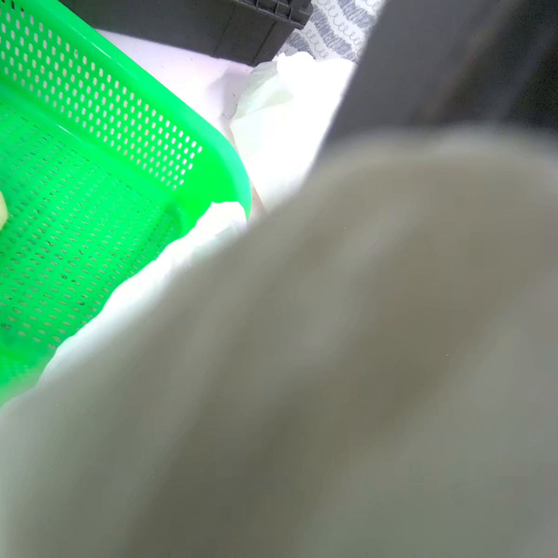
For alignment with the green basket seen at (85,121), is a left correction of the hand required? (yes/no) Yes
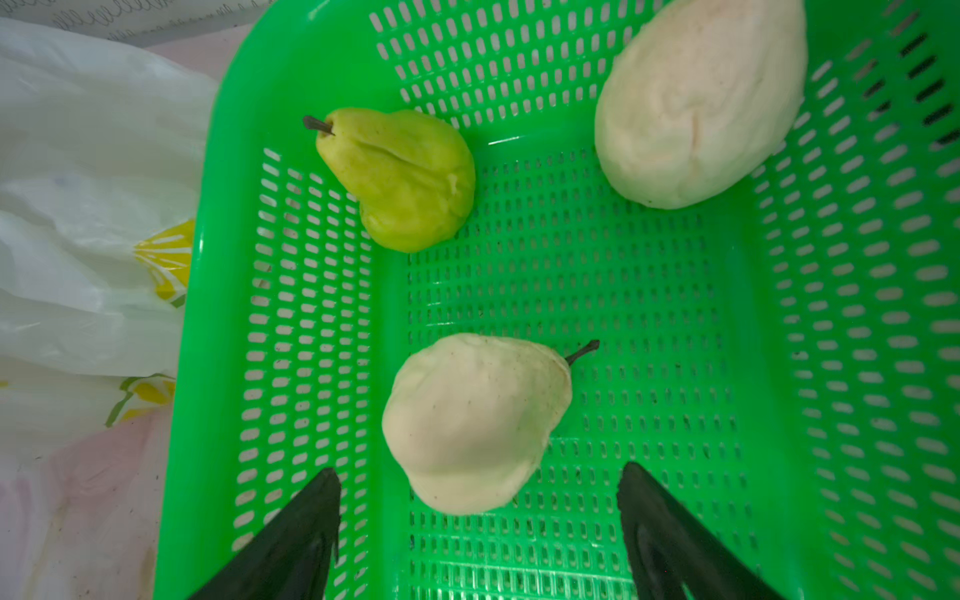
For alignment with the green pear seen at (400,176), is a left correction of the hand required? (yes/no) Yes
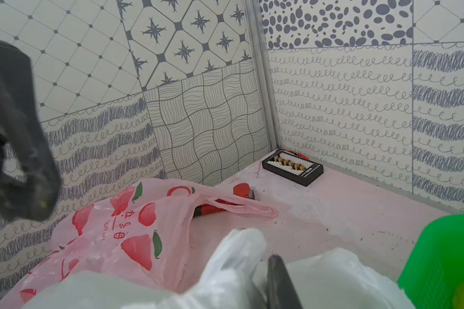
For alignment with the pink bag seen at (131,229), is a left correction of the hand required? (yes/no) Yes
